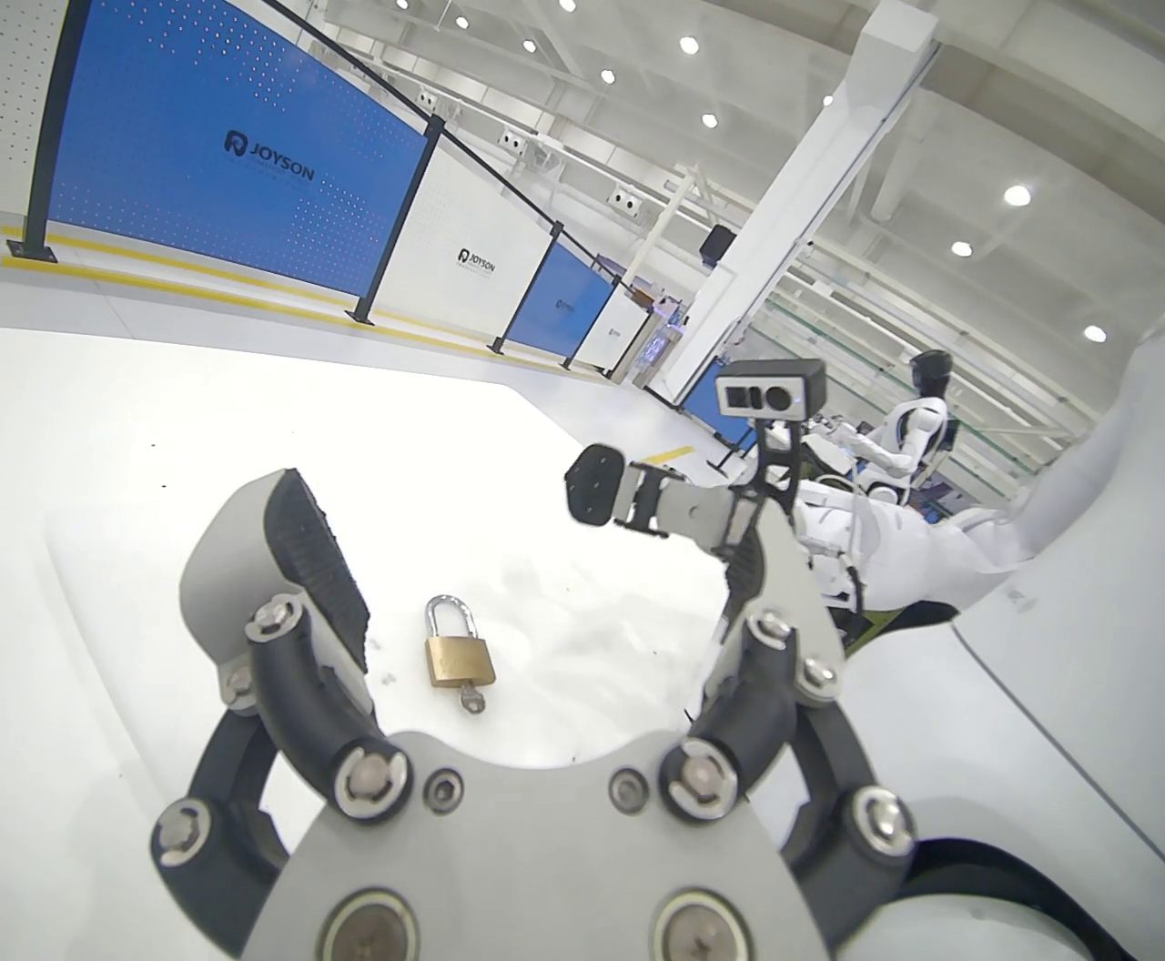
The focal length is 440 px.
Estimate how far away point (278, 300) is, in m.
2.115
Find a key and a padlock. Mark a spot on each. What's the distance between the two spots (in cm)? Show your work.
Key: at (469, 699), depth ≈ 29.1 cm
Padlock: at (460, 655), depth ≈ 30.8 cm
Difference across the image ≈ 2.5 cm
Depth difference = 30.8 - 29.1 = 1.7 cm
Straight-line distance = √(difference across the image² + depth difference²) = √(2.5² + 1.7²) = 3.0 cm
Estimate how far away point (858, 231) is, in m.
5.780
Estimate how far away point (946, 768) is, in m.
0.208
